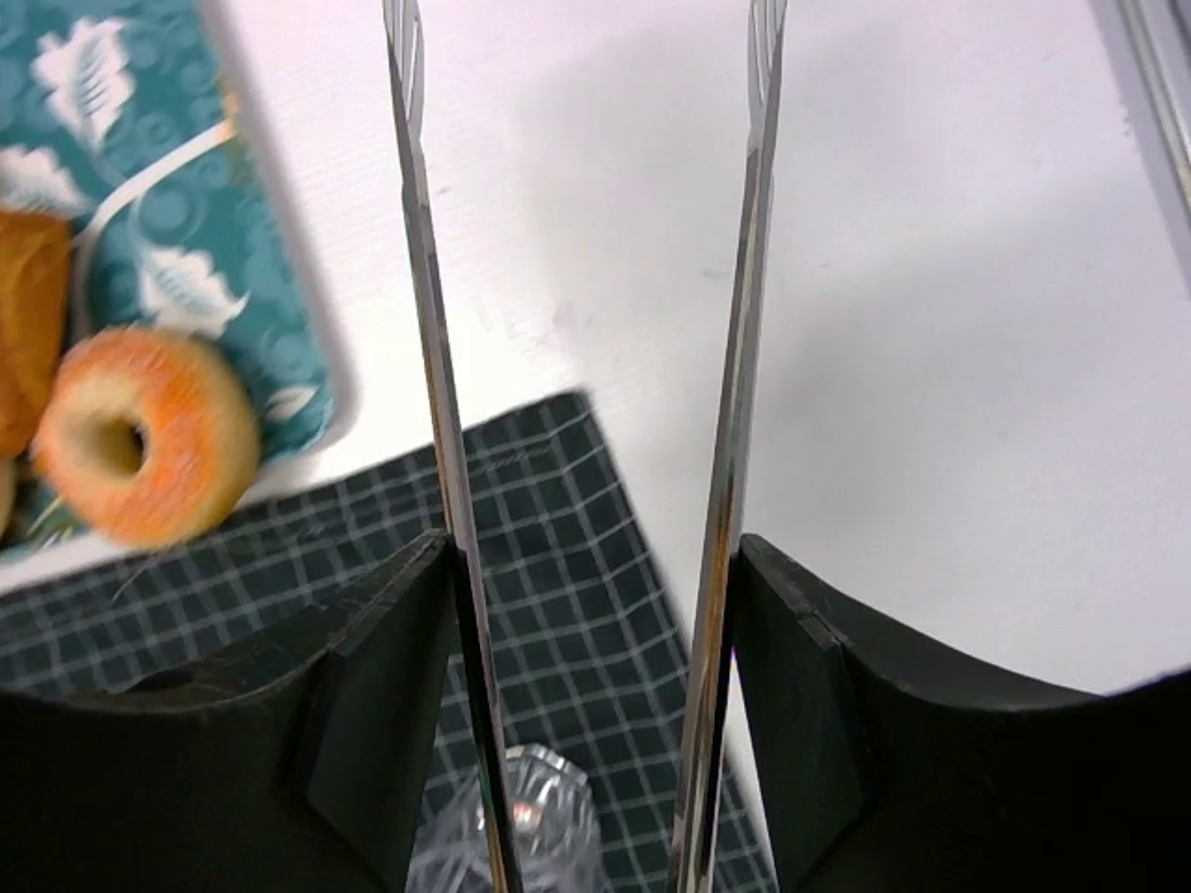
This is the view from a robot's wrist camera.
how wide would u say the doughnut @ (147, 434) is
8.9 cm.
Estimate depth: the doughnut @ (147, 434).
28.2 cm.
